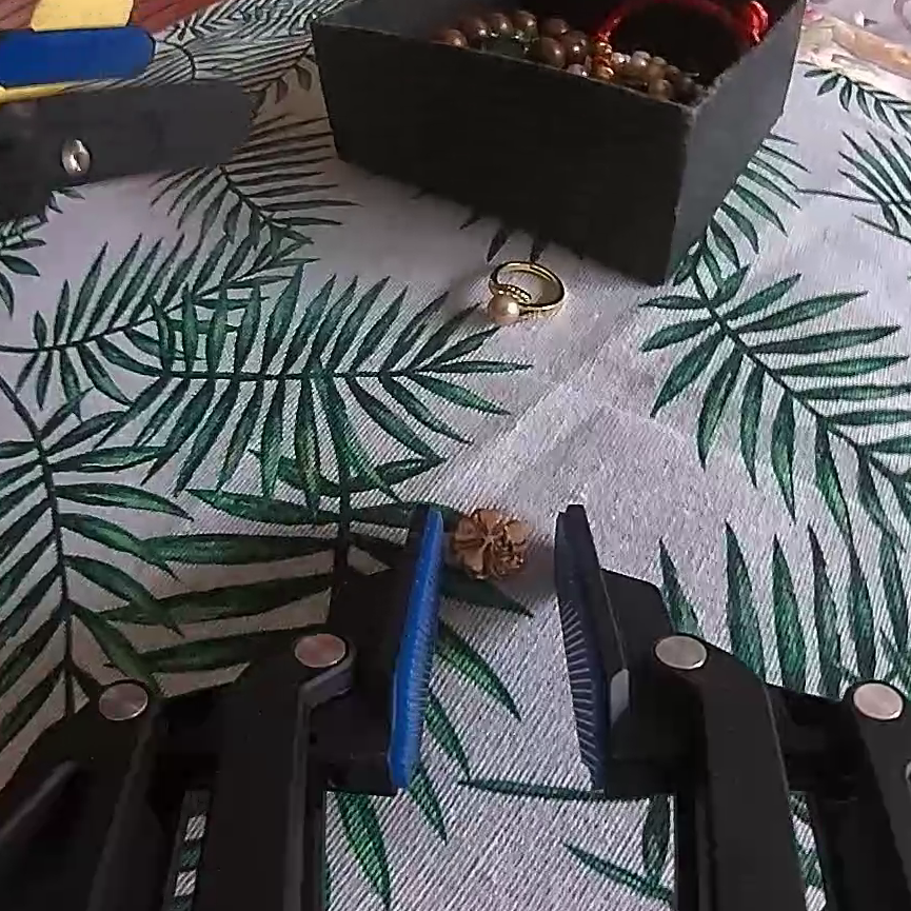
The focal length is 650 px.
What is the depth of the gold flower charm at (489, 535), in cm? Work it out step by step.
Physical span ≈ 1.5 cm
Edges: (481, 578), (495, 509)
Apparent span = √((495 − 481)² + (578 − 509)²) = 70 px
Depth = focal length × physical span ÷ apparent span = 650 × 1.5 ÷ 70 = 13.9 cm
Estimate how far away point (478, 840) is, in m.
0.094
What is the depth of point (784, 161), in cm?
22.0
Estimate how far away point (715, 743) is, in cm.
6.1
